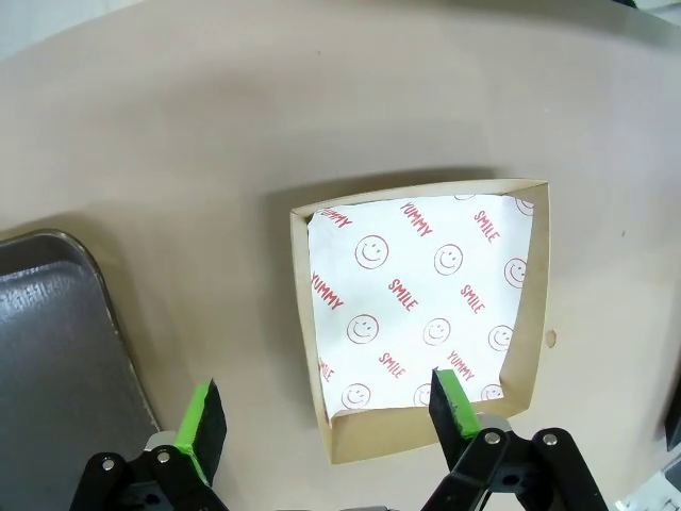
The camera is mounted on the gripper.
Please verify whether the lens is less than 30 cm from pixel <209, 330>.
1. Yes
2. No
1. Yes
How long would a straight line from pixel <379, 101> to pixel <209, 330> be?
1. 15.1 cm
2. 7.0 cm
1. 15.1 cm
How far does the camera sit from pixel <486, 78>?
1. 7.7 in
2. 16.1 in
1. 7.7 in
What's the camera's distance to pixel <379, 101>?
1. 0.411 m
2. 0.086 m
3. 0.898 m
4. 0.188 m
4. 0.188 m
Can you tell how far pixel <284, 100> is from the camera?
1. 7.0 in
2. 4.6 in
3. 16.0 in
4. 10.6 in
1. 7.0 in
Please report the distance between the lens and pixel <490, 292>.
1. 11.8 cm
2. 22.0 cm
2. 22.0 cm
